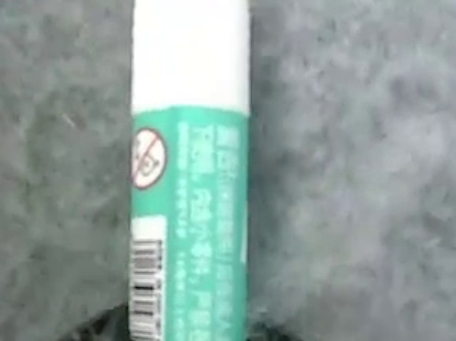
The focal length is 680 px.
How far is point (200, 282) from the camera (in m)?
0.116
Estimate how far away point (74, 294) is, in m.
0.132
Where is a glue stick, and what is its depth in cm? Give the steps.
Pixel: (191, 17)
Endpoints: (132, 231), (245, 232)
Span in pixels = sqrt((245 - 132)^2 + (232 - 231)^2) = 113 px
Real span ≈ 2.1 cm
Distance = focal length * real span / span in pixels = 680 * 2.1 / 113 = 12.6 cm
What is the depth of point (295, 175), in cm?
13.0
